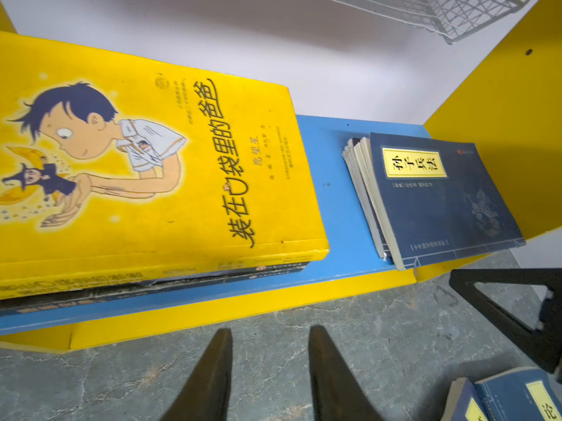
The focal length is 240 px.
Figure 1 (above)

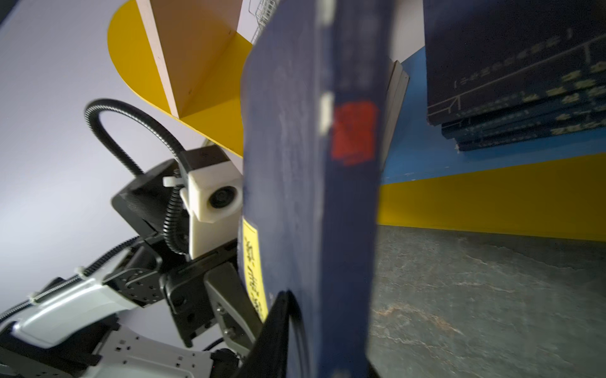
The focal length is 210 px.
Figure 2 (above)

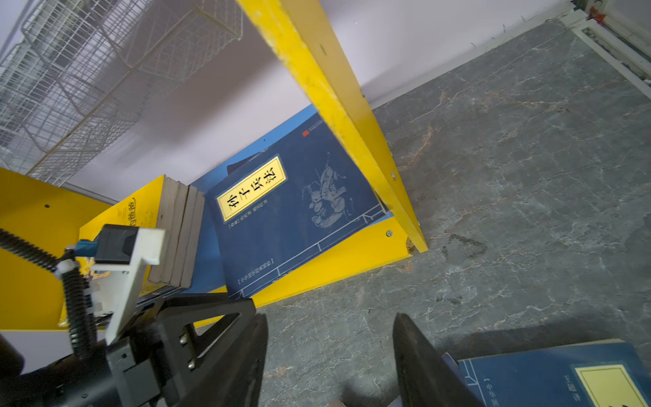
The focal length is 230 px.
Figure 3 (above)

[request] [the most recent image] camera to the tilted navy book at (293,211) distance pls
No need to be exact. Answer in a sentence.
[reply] The tilted navy book at (293,211) has a depth from the camera of 24 cm.
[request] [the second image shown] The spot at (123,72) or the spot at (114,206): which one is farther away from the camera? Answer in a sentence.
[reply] Comparing the spot at (114,206) and the spot at (123,72), the more distant object is the spot at (123,72).
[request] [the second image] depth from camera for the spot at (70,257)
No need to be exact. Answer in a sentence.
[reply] Seen from the camera, the spot at (70,257) lies at a depth of 60 cm.
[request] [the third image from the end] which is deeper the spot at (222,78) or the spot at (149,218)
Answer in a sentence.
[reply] From the camera's viewpoint, the farther of the spot at (222,78) and the spot at (149,218) is the spot at (222,78).
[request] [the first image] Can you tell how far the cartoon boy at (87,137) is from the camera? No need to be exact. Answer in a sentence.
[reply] The range from the camera to the cartoon boy at (87,137) is 13 cm.
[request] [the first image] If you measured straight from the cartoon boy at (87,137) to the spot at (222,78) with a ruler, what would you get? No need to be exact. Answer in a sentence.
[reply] Going straight from the cartoon boy at (87,137) to the spot at (222,78) covers 11 cm.
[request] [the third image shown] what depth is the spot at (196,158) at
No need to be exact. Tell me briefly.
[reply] The depth of the spot at (196,158) is 61 cm.
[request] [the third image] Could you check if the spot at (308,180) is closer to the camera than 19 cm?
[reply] no
